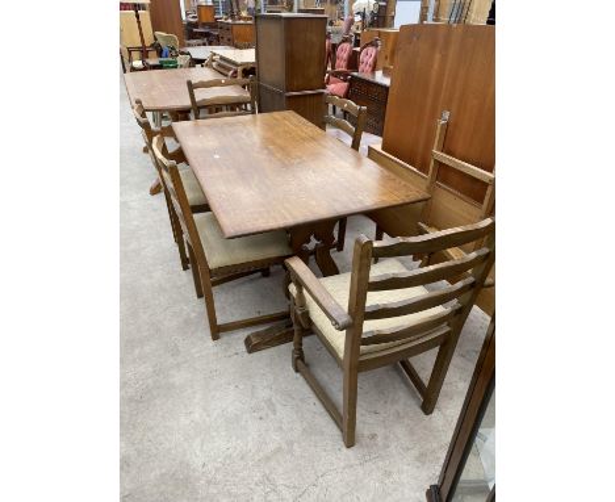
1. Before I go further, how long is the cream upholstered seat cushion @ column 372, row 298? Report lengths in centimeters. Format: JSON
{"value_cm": 47.2}
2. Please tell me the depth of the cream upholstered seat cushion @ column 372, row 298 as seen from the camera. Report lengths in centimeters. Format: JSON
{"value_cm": 165.7}
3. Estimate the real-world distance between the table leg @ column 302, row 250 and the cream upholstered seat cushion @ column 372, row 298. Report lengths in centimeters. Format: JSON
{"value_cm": 49.3}
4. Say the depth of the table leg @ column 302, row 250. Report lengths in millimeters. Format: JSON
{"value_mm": 2045}
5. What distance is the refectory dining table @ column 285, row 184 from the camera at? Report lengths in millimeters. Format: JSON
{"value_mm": 1946}
